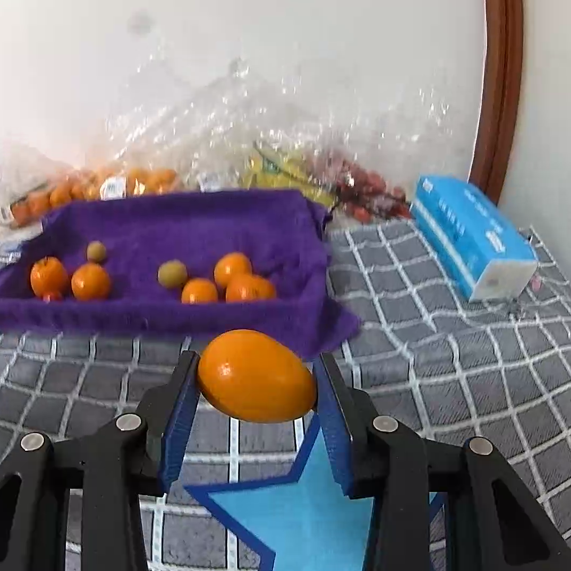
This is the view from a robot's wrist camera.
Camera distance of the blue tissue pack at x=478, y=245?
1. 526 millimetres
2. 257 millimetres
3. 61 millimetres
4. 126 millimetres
2
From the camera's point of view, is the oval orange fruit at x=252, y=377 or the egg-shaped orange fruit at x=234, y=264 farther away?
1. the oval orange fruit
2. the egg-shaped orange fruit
2
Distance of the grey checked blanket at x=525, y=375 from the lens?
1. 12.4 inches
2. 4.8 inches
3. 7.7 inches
3
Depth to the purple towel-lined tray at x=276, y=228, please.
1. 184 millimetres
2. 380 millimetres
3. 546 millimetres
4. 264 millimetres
2
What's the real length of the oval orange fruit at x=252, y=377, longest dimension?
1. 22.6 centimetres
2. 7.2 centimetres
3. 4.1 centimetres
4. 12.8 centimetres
3
